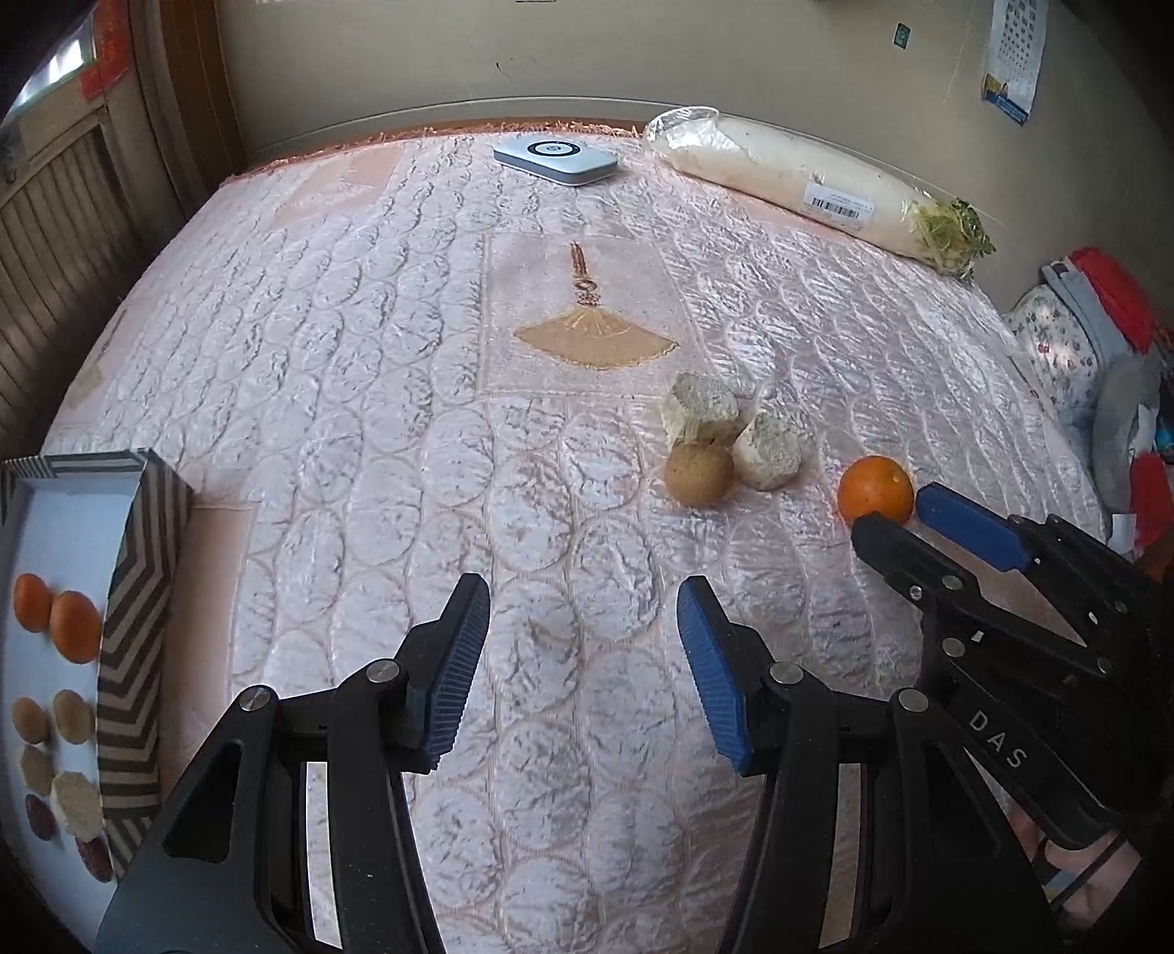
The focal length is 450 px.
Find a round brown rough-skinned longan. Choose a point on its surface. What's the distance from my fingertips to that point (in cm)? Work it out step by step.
Where the fingertips would meet: at (580, 598), depth ≈ 13.1 cm
Round brown rough-skinned longan: at (698, 472), depth ≈ 15.1 cm
Ahead = object depth − fingertip depth = 15.1 − 13.1 = 2.0 cm
Right of the fingertips ≈ 4.0 cm
Down from the fingertips ≈ -3.8 cm
Distance = √(ahead² + right² + down²) = √(2.0² + 4.0² + (-3.8)²) = 5.9 cm
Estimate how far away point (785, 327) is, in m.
0.221
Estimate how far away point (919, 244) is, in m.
0.264
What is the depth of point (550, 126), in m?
0.367
